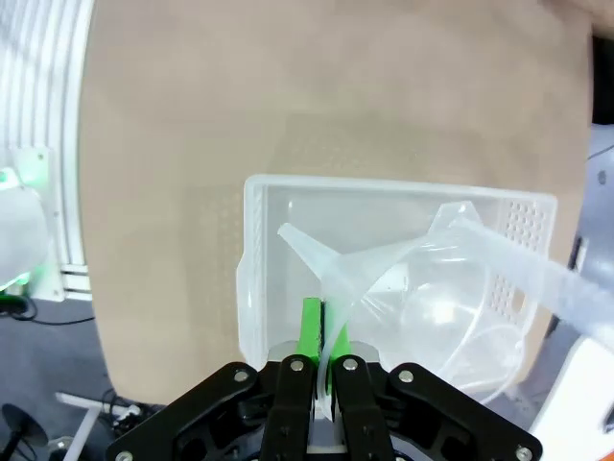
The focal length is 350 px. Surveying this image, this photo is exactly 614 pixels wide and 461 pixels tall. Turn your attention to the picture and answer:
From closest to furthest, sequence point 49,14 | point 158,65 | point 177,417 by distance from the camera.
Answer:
1. point 177,417
2. point 158,65
3. point 49,14

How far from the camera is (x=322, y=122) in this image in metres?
0.300

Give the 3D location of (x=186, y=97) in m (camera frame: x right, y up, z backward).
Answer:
(-0.108, 0.124, -0.279)

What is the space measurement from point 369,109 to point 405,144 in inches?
1.87

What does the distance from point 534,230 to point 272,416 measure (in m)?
0.323

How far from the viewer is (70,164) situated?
396mm

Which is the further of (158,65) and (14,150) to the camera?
(14,150)

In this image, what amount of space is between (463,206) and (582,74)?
0.264 metres

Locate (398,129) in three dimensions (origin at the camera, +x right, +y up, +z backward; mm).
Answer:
(85, 101, -309)

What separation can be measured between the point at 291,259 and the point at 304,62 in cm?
18.3

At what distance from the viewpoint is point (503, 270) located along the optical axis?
0.831ft

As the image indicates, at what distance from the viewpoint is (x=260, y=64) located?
27.9 cm

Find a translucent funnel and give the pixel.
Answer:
[384, 270]

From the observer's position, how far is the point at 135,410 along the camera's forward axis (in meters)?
1.321

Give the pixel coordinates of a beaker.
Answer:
(451, 327)

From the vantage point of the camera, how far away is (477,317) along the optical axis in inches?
14.18

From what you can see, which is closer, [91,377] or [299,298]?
[299,298]

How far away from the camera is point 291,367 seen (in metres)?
0.101

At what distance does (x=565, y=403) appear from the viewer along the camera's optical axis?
0.489 m
